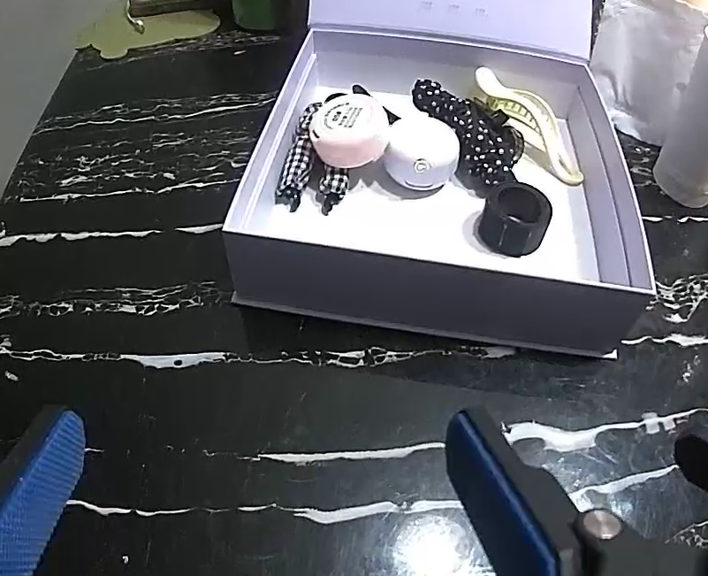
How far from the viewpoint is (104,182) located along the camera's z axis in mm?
364

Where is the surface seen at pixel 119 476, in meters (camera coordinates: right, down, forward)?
(-0.112, 0.095, 0.238)

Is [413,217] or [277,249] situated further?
[413,217]

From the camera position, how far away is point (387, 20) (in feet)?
1.249

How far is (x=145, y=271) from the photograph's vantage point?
31.5 cm

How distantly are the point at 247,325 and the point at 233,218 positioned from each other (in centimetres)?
6.2

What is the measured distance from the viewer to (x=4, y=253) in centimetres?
32.0

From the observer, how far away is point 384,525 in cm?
23.3

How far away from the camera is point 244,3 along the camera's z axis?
0.477 metres

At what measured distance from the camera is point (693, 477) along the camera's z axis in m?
0.116

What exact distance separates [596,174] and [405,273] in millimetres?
182

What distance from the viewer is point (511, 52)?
37.9 centimetres

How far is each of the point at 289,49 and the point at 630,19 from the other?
0.315 m

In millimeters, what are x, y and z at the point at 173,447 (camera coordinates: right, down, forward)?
(-87, 80, 250)

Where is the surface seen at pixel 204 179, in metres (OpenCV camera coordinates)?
(-0.104, -0.077, 0.366)

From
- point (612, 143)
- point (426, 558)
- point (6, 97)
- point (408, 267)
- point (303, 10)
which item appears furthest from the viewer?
point (6, 97)

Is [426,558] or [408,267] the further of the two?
[408,267]

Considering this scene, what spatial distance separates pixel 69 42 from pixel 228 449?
0.619m

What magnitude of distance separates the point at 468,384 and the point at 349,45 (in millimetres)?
273

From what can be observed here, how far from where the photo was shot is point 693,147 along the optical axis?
1.101ft

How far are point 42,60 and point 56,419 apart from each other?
2.345 feet

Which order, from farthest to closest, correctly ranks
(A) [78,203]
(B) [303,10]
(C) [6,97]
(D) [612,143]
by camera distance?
(C) [6,97], (B) [303,10], (A) [78,203], (D) [612,143]

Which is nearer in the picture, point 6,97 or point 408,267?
point 408,267
